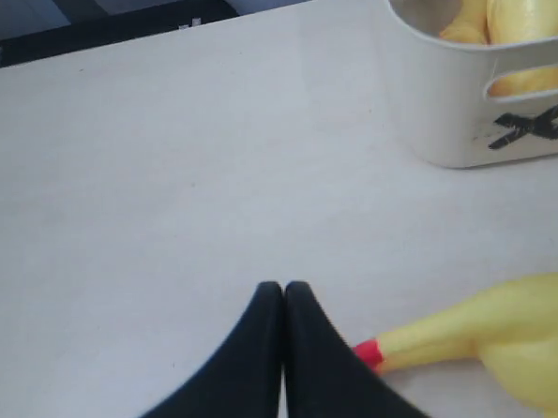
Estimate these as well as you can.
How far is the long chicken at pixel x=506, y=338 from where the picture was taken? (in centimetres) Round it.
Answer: 23 centimetres
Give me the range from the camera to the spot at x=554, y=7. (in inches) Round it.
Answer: 12 inches
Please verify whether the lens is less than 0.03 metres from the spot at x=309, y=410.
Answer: no
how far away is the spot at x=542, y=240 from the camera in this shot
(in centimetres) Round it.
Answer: 33 centimetres
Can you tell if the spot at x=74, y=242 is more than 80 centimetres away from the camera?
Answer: no
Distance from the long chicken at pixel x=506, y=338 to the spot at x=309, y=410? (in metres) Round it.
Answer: 0.20 metres
